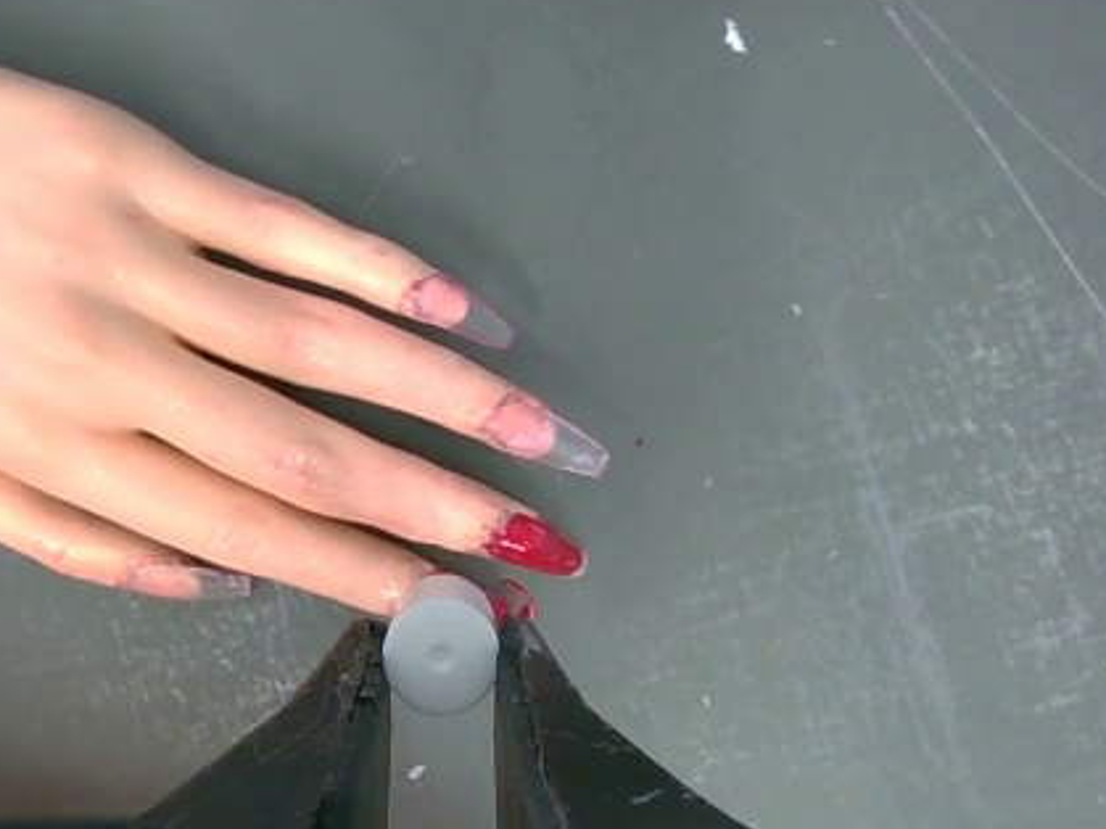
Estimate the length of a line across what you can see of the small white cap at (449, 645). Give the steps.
True span ≈ 1.4 cm
Endpoints: (384, 645), (497, 645)
Span in pixels = 497 - 384 = 113 px
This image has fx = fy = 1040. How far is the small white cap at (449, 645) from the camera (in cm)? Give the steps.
Depth = focal length * true span / span in pixels = 1040 * 1.4 / 113 = 12.9 cm
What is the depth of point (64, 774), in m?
0.236
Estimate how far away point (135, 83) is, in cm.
20.6
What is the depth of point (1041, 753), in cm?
20.7
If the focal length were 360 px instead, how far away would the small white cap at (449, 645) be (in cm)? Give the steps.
Depth = focal length * true span / span in pixels = 360 * 1.4 / 113 = 4.5 cm
